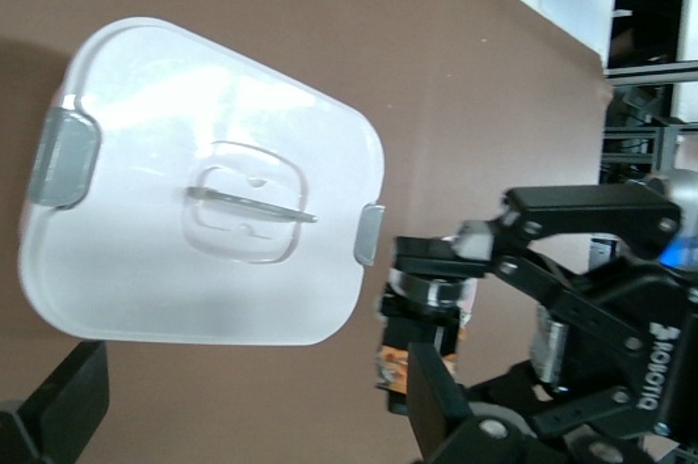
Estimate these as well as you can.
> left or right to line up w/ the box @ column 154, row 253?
Left
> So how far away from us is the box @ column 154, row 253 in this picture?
Roughly 0.378 metres
